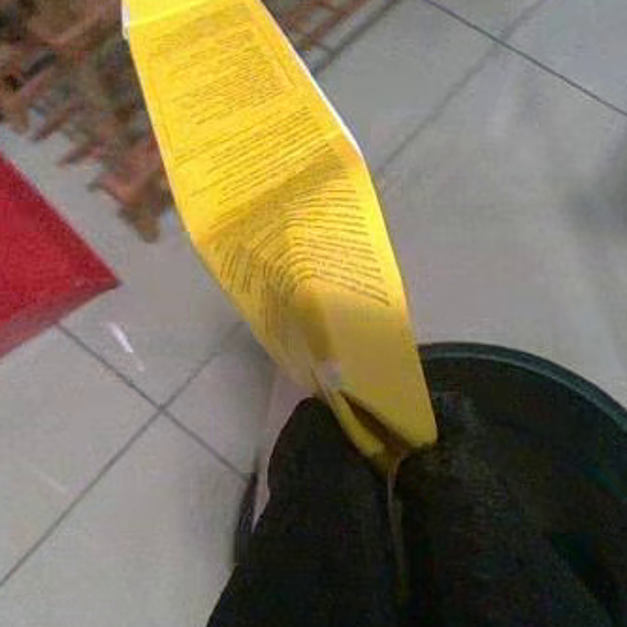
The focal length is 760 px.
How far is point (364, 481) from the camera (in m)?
0.08
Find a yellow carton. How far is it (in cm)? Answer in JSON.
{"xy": [264, 192], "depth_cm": 13.1}
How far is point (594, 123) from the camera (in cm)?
79.7
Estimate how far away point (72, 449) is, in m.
0.69
